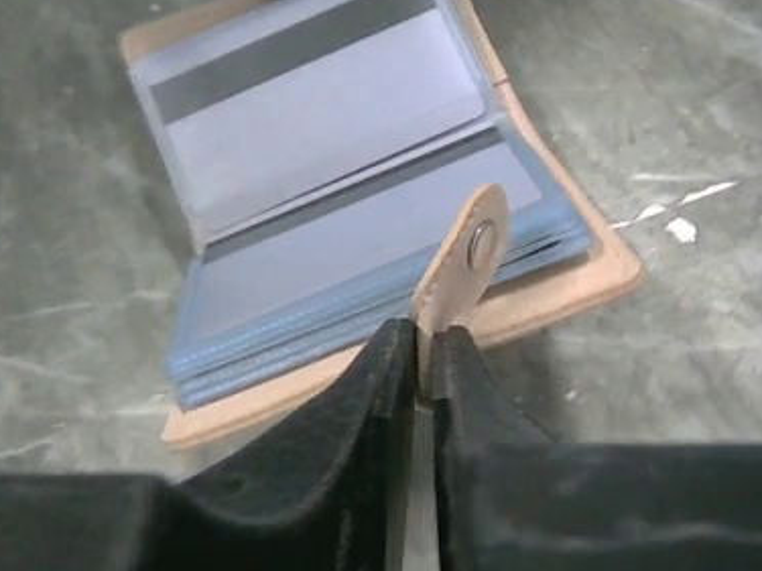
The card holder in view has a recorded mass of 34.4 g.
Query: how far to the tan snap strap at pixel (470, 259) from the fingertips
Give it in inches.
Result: around 0.6 in
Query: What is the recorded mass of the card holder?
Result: The recorded mass of the card holder is 34.4 g.
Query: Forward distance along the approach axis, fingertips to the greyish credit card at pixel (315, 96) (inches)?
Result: around 3.8 in
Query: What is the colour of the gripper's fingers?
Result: Black or dark grey
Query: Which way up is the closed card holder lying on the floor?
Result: The card holder is open, not closed.
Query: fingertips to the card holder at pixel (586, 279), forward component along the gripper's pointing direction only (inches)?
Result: around 0.9 in
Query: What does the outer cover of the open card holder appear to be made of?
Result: The outer cover appears to be made of leather or a leather-like material.
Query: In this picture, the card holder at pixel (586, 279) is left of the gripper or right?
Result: right
